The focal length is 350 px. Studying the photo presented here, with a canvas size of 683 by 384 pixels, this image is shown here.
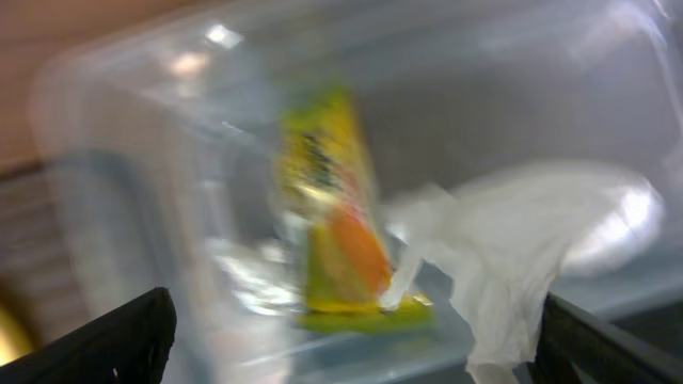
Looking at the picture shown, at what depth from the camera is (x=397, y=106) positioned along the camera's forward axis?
0.216 meters

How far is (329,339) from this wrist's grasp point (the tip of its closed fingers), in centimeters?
12.9

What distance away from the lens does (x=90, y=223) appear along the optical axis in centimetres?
21.7

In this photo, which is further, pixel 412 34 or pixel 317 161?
pixel 412 34

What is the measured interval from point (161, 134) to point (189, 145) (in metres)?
0.020

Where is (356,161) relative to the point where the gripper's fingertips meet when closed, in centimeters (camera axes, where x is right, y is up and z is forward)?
(1.0, 5.0, 8.6)

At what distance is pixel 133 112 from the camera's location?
22.2 cm

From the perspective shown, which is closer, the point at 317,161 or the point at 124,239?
the point at 317,161

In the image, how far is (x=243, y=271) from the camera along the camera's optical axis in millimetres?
212

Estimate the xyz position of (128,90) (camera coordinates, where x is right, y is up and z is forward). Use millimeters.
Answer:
(-136, 65, 223)

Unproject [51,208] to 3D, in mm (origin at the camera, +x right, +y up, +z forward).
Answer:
(-183, -12, 218)

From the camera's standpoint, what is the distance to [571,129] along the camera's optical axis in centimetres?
21.2

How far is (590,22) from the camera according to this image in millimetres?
213

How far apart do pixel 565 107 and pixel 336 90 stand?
142mm

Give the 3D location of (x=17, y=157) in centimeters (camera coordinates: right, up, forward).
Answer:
(-20.8, 2.1, 22.2)

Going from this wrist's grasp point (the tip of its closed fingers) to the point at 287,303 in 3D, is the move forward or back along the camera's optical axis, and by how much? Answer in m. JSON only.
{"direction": "forward", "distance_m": 0.114}

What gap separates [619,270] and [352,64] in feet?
0.667

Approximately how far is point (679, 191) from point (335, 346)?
229 millimetres

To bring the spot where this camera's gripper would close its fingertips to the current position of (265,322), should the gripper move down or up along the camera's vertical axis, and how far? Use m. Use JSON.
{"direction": "down", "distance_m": 0.046}

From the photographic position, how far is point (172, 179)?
21.9cm

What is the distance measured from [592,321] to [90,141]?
267mm

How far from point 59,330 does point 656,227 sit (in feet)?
1.223

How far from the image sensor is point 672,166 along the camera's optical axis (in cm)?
21.0

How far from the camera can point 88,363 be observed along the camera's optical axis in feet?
0.213
